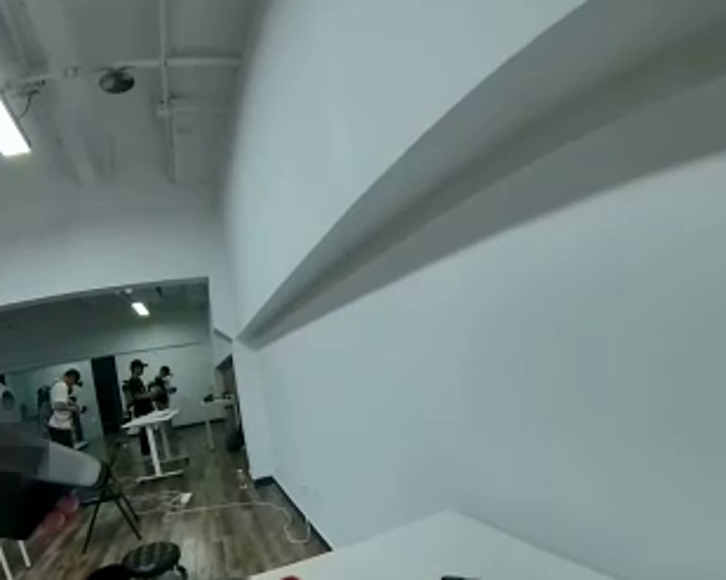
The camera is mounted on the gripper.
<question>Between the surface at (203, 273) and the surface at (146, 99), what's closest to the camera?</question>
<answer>surface at (146, 99)</answer>
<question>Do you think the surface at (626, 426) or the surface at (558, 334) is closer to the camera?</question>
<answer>surface at (626, 426)</answer>
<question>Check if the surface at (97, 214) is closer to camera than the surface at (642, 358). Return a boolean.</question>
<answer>False</answer>
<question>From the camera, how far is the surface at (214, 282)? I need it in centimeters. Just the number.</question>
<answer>342</answer>
